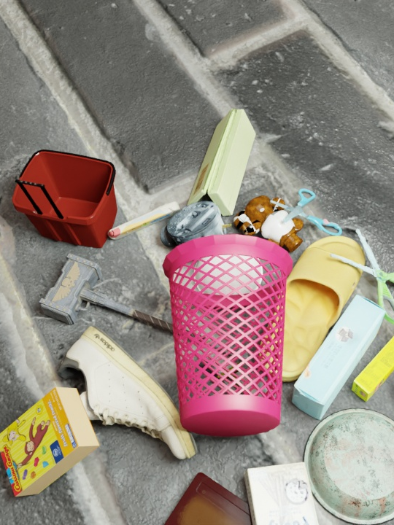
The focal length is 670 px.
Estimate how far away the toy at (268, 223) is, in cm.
107.9
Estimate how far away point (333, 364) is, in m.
0.926
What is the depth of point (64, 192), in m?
0.978
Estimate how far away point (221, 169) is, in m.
1.098
